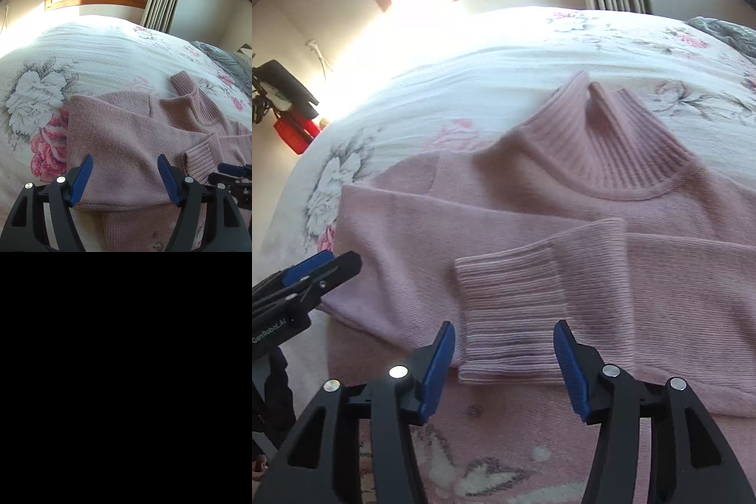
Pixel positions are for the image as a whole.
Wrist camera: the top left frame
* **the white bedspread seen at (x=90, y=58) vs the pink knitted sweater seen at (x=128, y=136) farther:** The white bedspread.
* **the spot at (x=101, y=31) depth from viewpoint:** 40.6 centimetres.
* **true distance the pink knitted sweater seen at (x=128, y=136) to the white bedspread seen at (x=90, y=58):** 21.2 centimetres.
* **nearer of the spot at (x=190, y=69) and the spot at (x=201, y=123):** The spot at (x=201, y=123).
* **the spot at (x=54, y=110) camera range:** 15.9 centimetres.
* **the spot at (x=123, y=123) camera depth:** 15.6 centimetres.
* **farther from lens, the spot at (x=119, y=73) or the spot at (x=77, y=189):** The spot at (x=119, y=73).
